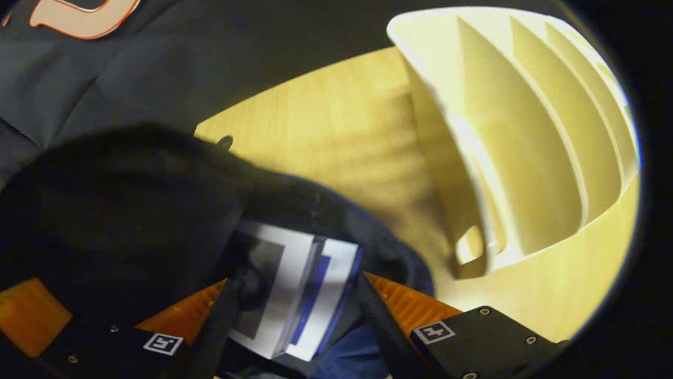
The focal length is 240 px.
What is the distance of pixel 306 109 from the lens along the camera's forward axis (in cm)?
42.7

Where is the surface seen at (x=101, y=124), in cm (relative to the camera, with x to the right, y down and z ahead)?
(-47.2, -15.5, 28.6)

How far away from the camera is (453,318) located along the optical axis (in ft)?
0.263

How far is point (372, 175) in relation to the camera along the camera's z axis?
1.068 ft

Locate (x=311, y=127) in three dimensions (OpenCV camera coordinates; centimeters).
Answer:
(-4.2, -12.2, 40.4)

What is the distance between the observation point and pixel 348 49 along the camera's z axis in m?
0.413

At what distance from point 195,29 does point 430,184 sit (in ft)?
1.542

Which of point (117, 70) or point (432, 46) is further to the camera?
point (117, 70)

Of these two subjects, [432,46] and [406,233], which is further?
[406,233]

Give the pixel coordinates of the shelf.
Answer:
(519, 148)

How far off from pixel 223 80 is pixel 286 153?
245 millimetres

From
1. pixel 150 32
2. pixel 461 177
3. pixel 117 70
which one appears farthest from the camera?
pixel 117 70

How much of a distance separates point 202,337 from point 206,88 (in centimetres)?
53.4

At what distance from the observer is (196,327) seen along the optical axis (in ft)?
0.246

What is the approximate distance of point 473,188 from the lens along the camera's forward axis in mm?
135

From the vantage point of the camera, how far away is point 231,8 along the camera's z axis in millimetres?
255

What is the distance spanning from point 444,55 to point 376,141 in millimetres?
179

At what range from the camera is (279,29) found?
330 millimetres
